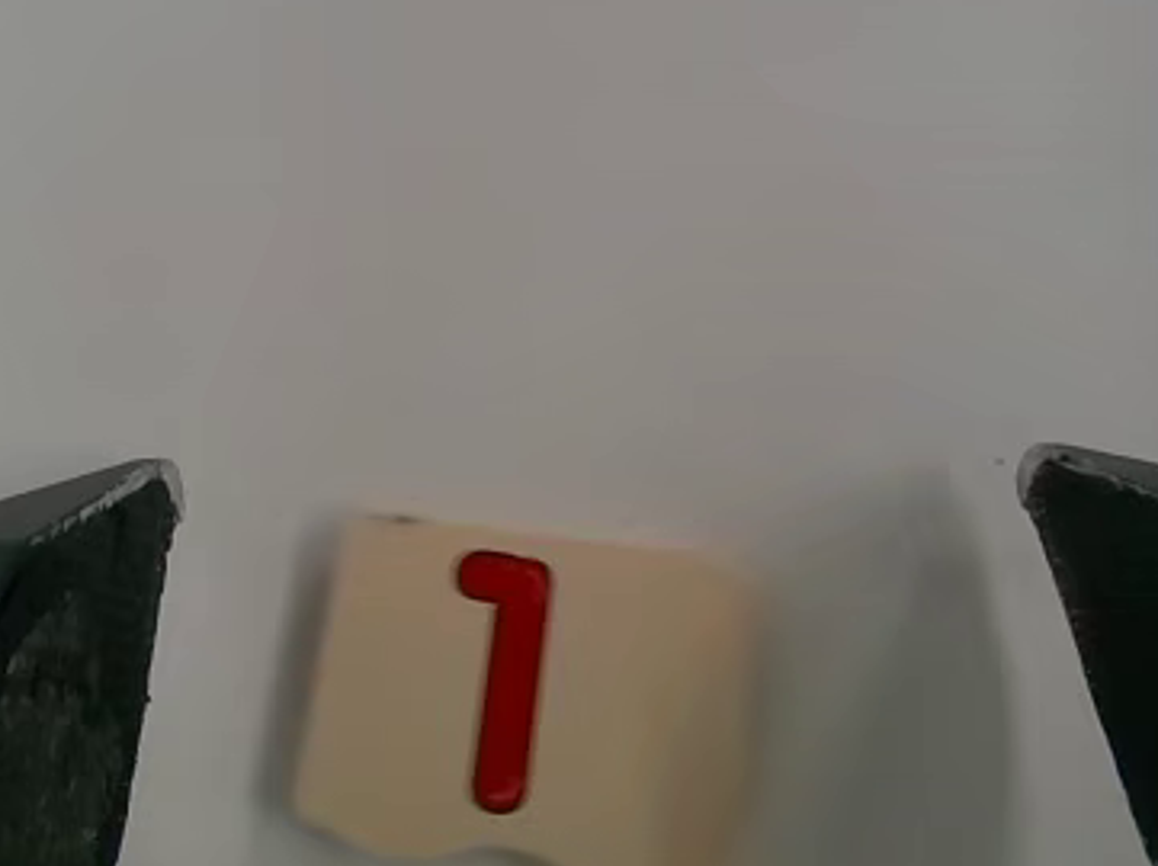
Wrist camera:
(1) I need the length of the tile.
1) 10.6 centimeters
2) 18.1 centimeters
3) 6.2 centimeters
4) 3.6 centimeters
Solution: 4
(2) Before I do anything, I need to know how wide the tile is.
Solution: 2.6 centimeters.
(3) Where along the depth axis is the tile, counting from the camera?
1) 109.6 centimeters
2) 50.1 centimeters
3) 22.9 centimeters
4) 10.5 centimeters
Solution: 4
